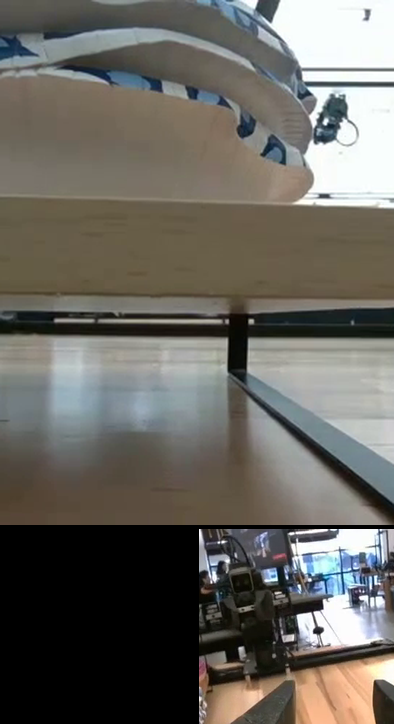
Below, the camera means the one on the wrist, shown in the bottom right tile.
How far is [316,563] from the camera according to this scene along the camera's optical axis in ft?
17.968

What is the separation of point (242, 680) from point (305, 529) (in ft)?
17.320

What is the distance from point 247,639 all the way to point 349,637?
12.248 ft

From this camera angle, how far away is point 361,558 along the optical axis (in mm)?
5566

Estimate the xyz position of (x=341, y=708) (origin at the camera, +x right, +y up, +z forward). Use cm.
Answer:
(8.6, -15.6, 52.7)

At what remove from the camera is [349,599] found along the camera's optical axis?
18.469ft

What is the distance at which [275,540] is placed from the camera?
1171 millimetres

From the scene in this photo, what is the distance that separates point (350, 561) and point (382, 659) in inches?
200.26

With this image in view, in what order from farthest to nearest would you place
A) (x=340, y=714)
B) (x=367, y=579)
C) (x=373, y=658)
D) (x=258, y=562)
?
1. (x=367, y=579)
2. (x=258, y=562)
3. (x=373, y=658)
4. (x=340, y=714)

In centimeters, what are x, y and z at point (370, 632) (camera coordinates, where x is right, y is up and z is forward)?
(118.6, -9.2, 449.1)

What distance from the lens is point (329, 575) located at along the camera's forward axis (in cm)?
555.2

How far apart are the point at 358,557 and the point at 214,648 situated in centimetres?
500.0

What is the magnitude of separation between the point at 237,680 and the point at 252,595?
268 millimetres

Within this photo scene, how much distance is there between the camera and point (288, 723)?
0.082 meters

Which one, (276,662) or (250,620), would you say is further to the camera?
(276,662)

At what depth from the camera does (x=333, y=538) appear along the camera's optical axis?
551.7 centimetres

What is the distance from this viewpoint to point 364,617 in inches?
207.51

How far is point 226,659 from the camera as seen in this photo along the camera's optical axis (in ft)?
3.595

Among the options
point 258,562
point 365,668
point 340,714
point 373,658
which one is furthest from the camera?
point 258,562

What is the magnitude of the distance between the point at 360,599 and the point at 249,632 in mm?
5217

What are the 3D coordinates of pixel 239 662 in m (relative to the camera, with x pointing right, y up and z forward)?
(-0.178, -0.114, 0.897)

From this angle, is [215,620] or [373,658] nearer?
[215,620]
